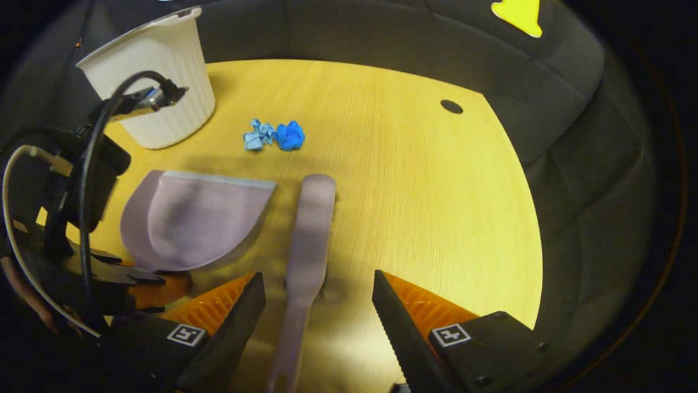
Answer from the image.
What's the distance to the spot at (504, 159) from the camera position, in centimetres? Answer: Estimated at 35.5 centimetres.
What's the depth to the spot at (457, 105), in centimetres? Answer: 43.1 centimetres.
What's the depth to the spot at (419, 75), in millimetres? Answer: About 487 millimetres.
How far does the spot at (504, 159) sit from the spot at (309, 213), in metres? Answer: The distance is about 0.384 metres.
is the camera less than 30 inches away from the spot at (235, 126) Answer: yes
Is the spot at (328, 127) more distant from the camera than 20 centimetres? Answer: yes
